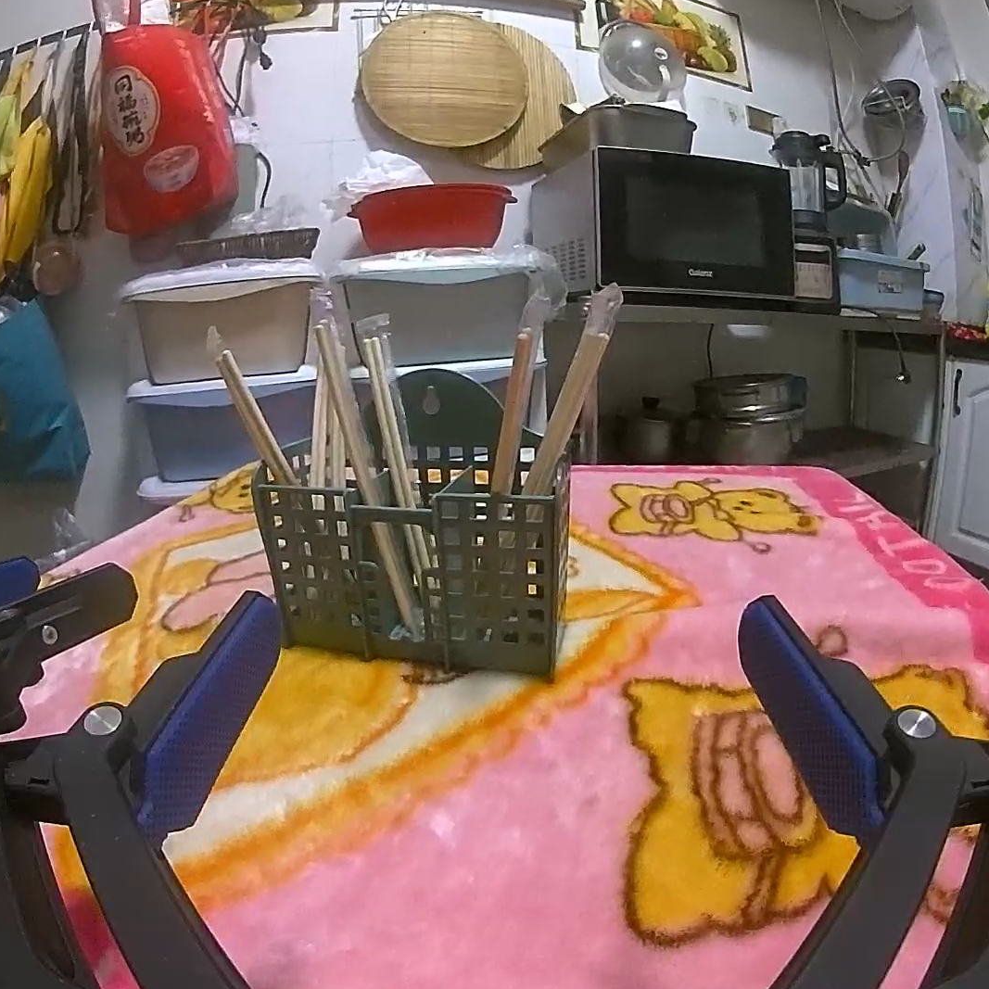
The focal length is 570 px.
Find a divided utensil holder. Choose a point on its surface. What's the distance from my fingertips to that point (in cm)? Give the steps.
Where the fingertips would meet: pixel (513, 600), depth: about 12.9 cm
Divided utensil holder: pixel (491, 597), depth: about 28.8 cm
Forward = object depth - fingertip depth = 28.8 - 12.9 = 15.9 cm
Right of the fingertips: about -1.0 cm
Down from the fingertips: about 4.3 cm
Straight-line distance = sqrt(forward^2 + right^2 + down^2) = sqrt(15.9^2 + (-1.0)^2 + 4.3^2) = 16.5 cm
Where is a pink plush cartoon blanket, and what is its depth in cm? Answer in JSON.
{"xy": [604, 853], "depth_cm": 17.1}
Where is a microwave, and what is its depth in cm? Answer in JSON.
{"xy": [665, 225], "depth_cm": 91.2}
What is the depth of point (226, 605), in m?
0.369
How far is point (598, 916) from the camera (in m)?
0.141
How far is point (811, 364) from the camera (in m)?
1.568
